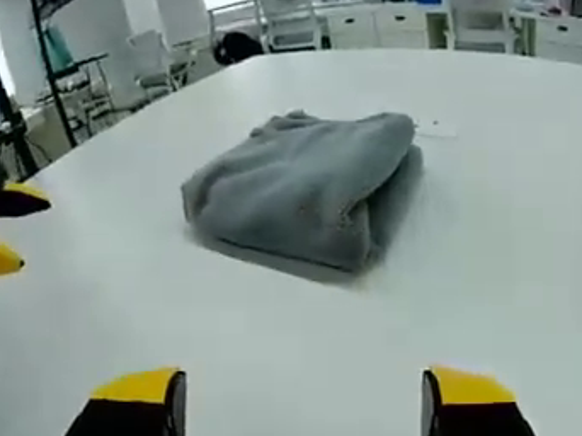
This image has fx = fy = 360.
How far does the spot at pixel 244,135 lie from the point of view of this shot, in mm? 520
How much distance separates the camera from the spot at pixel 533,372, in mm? 159
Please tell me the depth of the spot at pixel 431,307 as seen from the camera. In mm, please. 216
